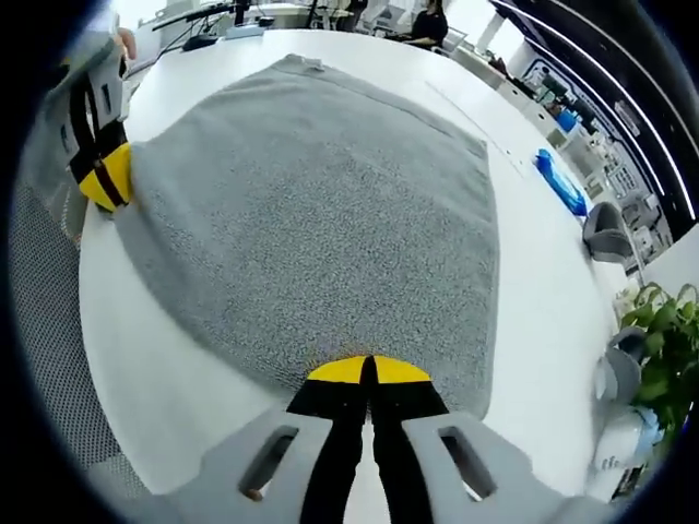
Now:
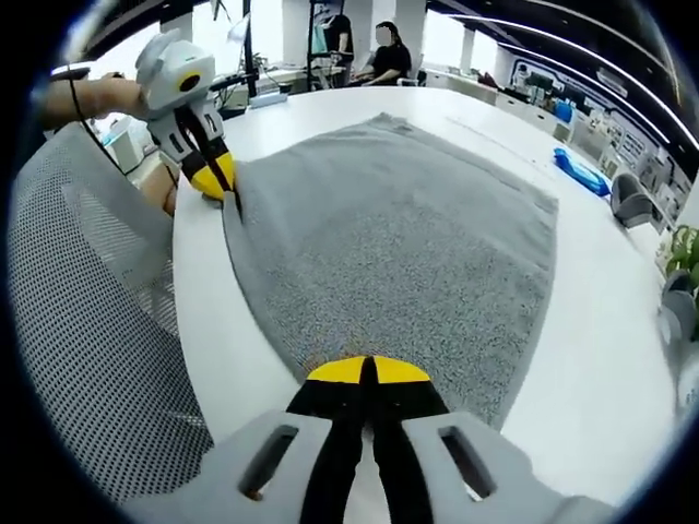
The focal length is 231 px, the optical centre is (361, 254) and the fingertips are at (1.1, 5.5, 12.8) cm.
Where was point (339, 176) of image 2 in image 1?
[252, 141]
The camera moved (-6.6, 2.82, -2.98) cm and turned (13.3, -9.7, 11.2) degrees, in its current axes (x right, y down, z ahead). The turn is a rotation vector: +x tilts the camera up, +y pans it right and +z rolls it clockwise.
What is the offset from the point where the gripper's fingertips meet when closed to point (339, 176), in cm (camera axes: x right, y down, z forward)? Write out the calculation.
Same point in image 1: (252, 141)
Lens distortion: too large to triangulate
Depth ≈ 24.3 cm
Right of the camera ≈ -2.5 cm
Down from the camera ≈ -8.6 cm
From the fingertips = (right, down, depth) − fingertips = (-2.5, -8.6, 24.3) − (1.1, 5.5, 12.8) = (-3.6, -14.1, 11.5) cm
If I closed now, would that point be between the fingertips? no
